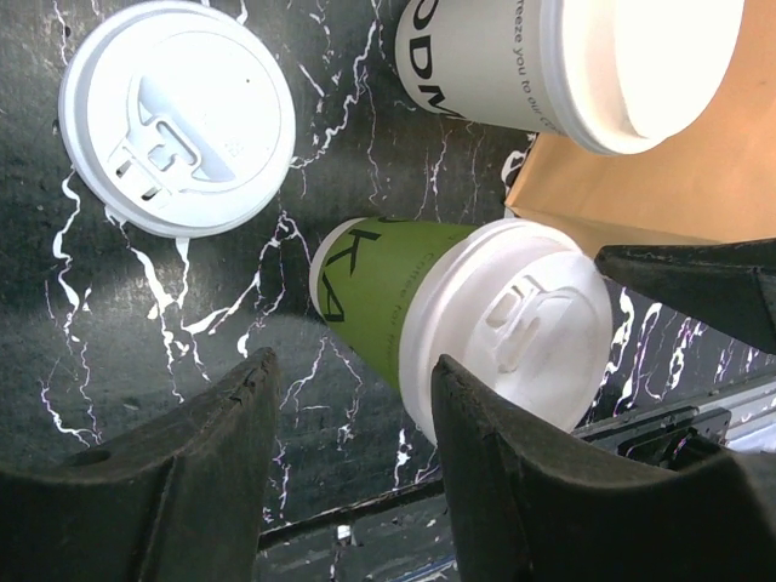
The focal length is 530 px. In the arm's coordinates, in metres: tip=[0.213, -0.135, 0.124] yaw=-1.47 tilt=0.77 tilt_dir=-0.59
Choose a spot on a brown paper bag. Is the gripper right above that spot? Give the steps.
Brown paper bag: pixel (769, 172)
Spot straight below the gripper: (227, 270)
Error right in the picture ≈ 0.182 m
Error up in the picture ≈ 0.047 m
Picture right, in the arm's axes = (cos(yaw), sin(yaw)) = (cos(-1.47), sin(-1.47)) = (0.101, -0.995)
Picture up, in the arm's axes = (-sin(yaw), cos(yaw)) = (0.995, 0.101)
Move = error right × picture right + error up × picture up = 0.182 × (0.101, -0.995) + 0.047 × (0.995, 0.101) = (0.065, -0.176) m
Goal = tip + move = (0.213, -0.135) + (0.065, -0.176) = (0.278, -0.311) m
Length of the move = √(0.065² + (-0.176)²) = 0.188 m
Lined up (within 0.02 m)? 0.188 ≥ 0.02, so no
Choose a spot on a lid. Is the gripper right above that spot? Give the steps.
Lid: pixel (176, 100)
Spot straight below the gripper: (227, 270)
Error right in the picture ≈ -0.020 m
Error up in the picture ≈ 0.071 m
Picture right, in the arm's axes = (cos(yaw), sin(yaw)) = (cos(-1.47), sin(-1.47)) = (0.101, -0.995)
Picture up, in the arm's axes = (-sin(yaw), cos(yaw)) = (0.995, 0.101)
Move = error right × picture right + error up × picture up = -0.020 × (0.101, -0.995) + 0.071 × (0.995, 0.101) = (0.069, 0.027) m
Goal = tip + move = (0.213, -0.135) + (0.069, 0.027) = (0.282, -0.108) m
Length of the move = √(0.069² + 0.027²) = 0.074 m
Lined up (within 0.02 m)? 0.074 ≥ 0.02, so no
